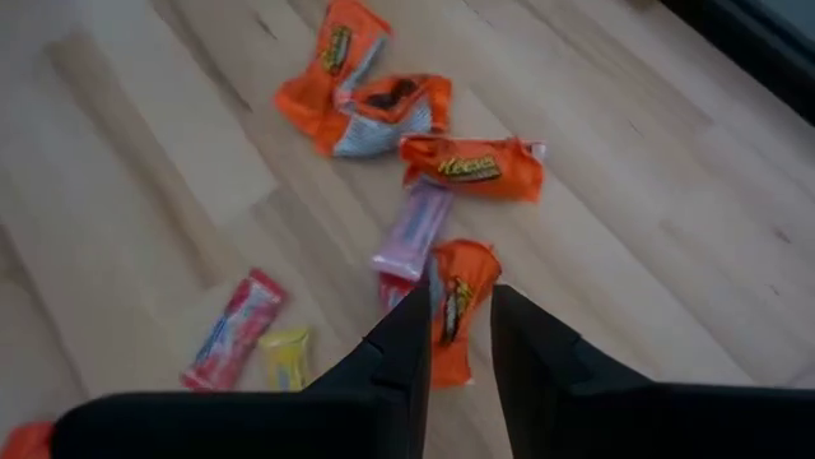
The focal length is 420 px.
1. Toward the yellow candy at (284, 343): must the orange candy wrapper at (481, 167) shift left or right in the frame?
Left
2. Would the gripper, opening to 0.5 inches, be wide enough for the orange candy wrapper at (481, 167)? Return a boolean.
False
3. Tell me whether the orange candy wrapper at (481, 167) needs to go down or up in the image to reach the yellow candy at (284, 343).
Down
